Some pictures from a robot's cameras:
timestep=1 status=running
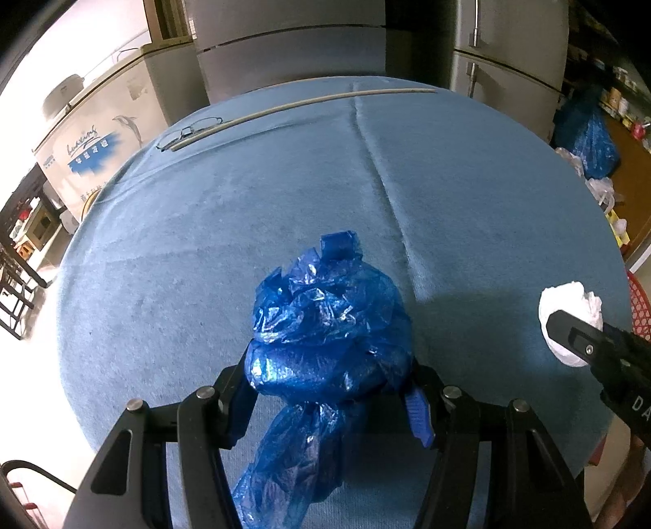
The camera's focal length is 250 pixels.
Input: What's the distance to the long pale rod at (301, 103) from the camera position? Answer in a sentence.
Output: That's 37.8 cm.
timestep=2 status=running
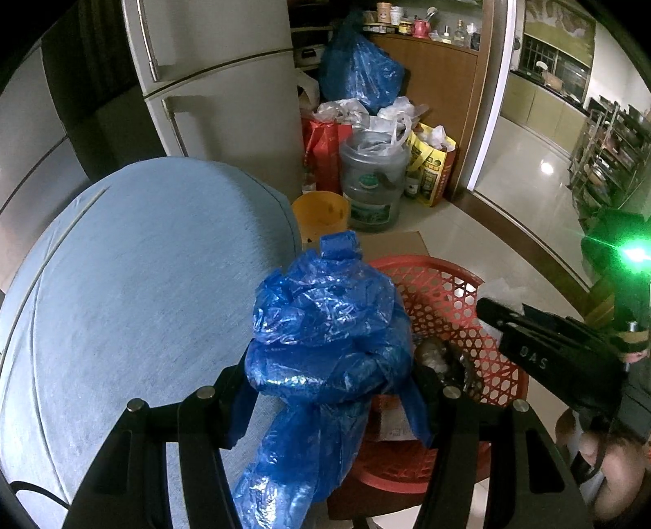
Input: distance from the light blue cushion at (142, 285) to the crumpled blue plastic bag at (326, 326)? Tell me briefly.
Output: Close to 22.5 cm.
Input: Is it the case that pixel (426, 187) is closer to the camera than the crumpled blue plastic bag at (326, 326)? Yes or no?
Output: No.
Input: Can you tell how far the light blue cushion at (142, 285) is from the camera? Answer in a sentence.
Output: Its depth is about 20.5 cm.
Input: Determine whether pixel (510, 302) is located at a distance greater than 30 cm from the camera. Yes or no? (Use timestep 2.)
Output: No.
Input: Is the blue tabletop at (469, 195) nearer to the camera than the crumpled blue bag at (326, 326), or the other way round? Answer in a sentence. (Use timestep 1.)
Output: That would be the crumpled blue bag.
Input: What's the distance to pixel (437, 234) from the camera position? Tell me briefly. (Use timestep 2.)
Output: 103.0 cm from the camera.
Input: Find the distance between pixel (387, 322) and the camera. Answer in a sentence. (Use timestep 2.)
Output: The camera is 8.0 cm from pixel (387, 322).
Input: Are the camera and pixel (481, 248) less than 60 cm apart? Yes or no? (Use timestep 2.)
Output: No.
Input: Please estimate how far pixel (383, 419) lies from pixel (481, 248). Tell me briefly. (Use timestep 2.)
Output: About 101.2 cm apart.
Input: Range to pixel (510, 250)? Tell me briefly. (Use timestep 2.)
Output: Somewhere near 97.2 cm.
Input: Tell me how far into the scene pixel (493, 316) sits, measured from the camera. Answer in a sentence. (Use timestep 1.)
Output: I'd estimate 13.4 cm.
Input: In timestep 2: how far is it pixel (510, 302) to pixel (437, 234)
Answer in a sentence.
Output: My estimate is 95.6 cm.
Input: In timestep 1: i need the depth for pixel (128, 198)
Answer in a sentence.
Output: It's about 26.8 cm away.
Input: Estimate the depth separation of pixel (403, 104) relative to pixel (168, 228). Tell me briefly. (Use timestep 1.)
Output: Just about 15.3 cm.
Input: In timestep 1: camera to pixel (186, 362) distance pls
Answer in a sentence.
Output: That's 13.2 cm.
